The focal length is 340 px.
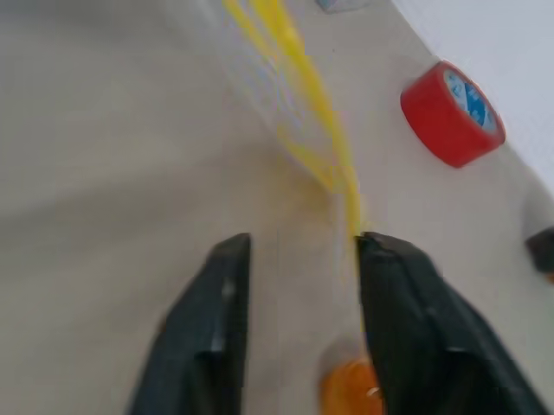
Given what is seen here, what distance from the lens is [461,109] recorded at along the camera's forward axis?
1.121 feet

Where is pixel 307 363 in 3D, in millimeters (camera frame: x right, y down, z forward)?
(16, 72, 156)

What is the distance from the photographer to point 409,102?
14.52 inches

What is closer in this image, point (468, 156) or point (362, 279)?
point (362, 279)

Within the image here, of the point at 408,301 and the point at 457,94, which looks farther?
the point at 457,94

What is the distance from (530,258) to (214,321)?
434mm

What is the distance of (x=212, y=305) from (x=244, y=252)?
2.3 cm

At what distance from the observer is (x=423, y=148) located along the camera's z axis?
14.34 inches

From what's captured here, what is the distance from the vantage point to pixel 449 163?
37.5cm

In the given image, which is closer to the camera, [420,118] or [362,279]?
[362,279]

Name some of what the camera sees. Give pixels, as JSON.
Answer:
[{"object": "clear plastic bag", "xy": [267, 96]}]

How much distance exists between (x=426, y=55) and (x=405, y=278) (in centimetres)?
56.6

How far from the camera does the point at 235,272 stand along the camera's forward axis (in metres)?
0.073

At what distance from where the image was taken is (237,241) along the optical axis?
89 mm

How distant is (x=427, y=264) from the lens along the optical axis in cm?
7.1

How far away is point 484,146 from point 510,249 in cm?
11.3

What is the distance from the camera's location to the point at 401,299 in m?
0.065

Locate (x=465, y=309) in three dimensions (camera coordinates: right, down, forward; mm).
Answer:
(35, 19, 62)
